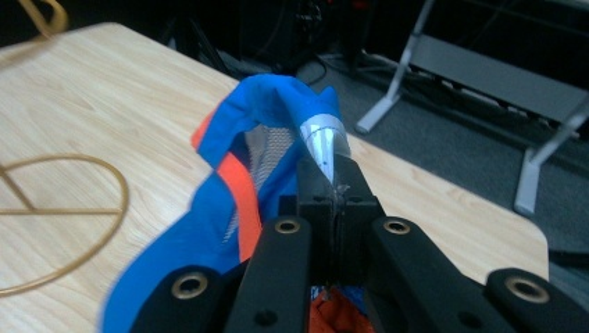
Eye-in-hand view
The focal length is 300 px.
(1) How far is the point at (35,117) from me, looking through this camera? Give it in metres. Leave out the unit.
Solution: 0.383
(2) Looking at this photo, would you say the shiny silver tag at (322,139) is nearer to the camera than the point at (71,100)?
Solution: Yes
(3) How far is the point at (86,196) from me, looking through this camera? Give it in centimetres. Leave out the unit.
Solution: 31.1
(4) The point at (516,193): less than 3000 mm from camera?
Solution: Yes
